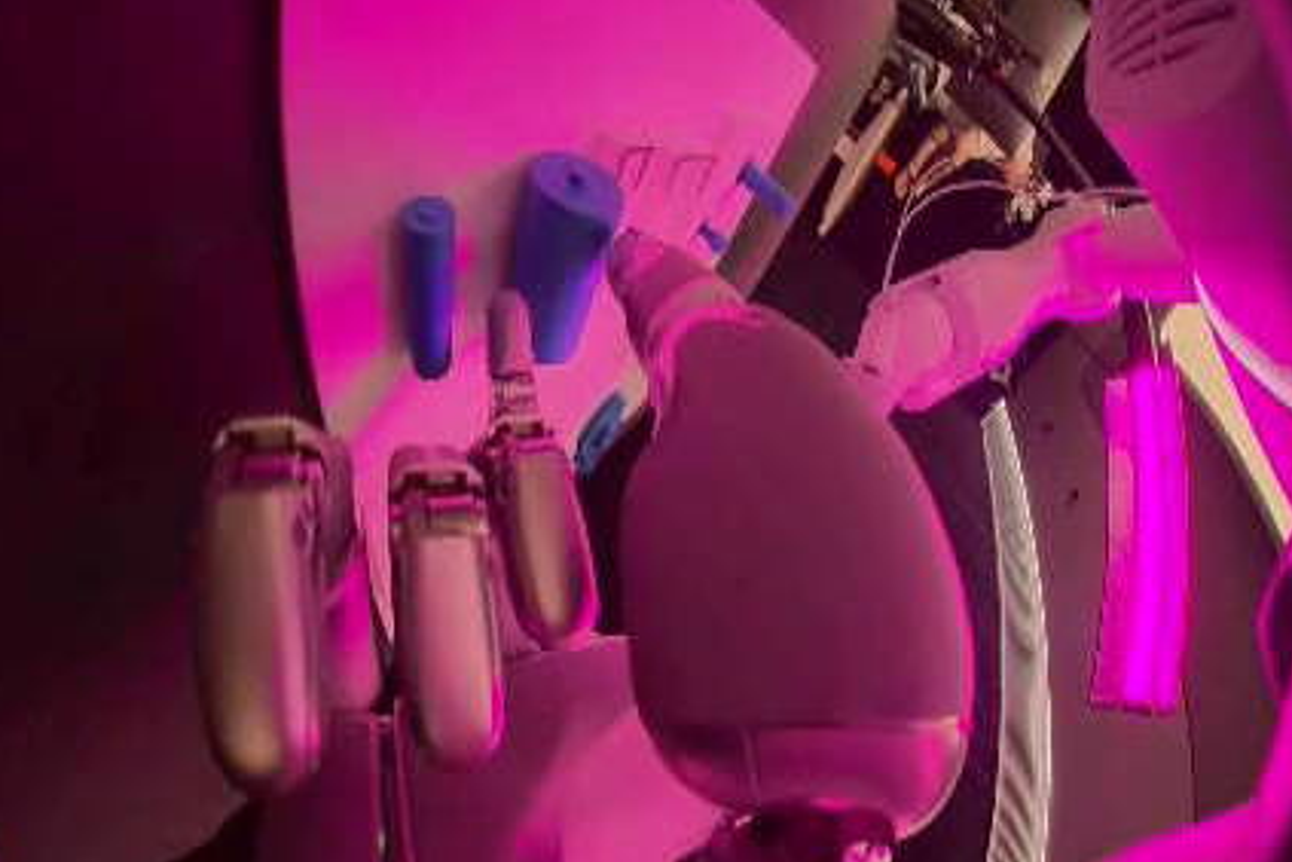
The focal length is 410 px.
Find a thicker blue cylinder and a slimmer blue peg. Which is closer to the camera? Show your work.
Thicker blue cylinder: pixel (563, 252), depth: about 13.1 cm
Slimmer blue peg: pixel (429, 282), depth: about 10.4 cm
Depths: 10.4 < 13.1
Answer: slimmer blue peg
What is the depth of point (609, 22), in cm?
11.3
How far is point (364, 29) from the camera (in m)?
0.06
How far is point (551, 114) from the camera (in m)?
0.12
